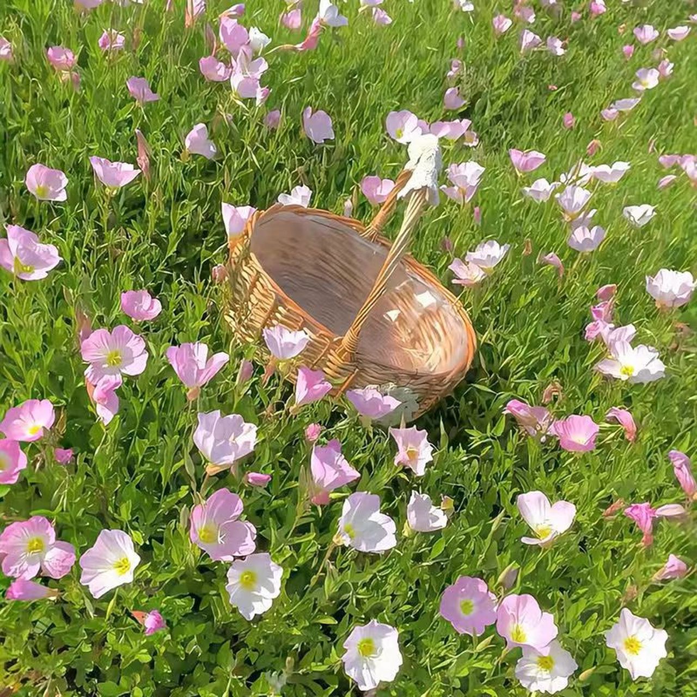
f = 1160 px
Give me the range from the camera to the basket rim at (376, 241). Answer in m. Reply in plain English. From the viewpoint of this photo, the basket rim at (376, 241) is 1.148 metres away.
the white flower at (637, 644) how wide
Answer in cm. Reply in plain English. The estimated width of the white flower at (637, 644) is 5.3 centimetres.
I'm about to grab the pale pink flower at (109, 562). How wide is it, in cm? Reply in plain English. In reality, the pale pink flower at (109, 562) is 4.9 centimetres wide.
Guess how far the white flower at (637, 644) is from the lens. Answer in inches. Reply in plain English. The depth of the white flower at (637, 644) is 35.9 inches.
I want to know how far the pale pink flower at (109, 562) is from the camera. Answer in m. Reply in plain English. The z-distance from the camera to the pale pink flower at (109, 562) is 0.828 metres.
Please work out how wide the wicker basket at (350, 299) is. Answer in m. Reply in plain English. From the image, the width of the wicker basket at (350, 299) is estimated at 0.260 metres.
